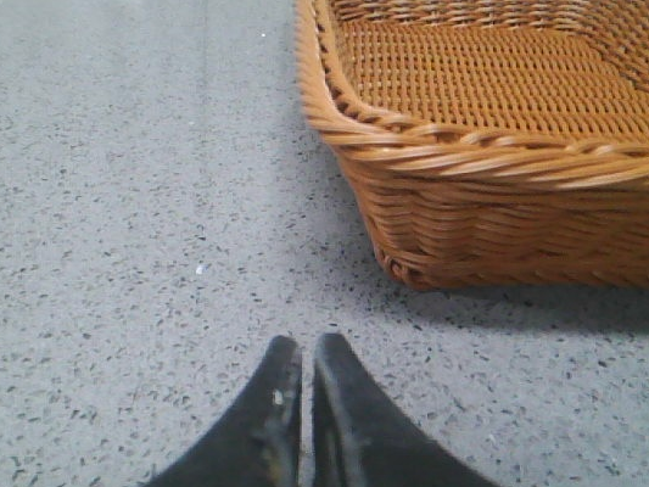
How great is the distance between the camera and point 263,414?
0.275 feet

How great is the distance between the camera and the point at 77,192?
0.793ft

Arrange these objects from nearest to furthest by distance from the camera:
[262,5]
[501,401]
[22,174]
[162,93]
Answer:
[501,401] → [22,174] → [162,93] → [262,5]

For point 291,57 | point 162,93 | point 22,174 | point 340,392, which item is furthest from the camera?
point 291,57

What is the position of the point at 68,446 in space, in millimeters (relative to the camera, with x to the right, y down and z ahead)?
(-64, 50, 149)

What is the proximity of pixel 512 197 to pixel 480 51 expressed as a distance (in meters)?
0.26

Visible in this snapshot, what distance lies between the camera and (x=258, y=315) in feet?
0.63

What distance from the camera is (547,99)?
33.3 cm

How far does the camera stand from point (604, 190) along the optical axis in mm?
154

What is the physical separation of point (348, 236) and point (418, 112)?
111 mm

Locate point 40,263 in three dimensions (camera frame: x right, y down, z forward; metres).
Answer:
(-0.097, 0.007, 0.205)

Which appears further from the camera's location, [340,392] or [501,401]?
[501,401]

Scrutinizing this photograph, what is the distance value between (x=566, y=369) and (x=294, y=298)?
0.09 metres

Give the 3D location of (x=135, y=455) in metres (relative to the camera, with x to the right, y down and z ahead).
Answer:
(-0.047, 0.053, 0.149)

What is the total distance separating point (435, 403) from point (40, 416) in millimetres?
106

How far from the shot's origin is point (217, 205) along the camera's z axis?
0.24m

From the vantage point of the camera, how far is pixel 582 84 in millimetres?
355

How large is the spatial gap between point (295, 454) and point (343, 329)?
0.11 m

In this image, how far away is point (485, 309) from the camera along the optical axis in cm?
20.4

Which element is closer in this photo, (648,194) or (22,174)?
(648,194)

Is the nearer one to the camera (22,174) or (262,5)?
(22,174)

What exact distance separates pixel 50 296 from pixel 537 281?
161mm

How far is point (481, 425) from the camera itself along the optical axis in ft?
0.55
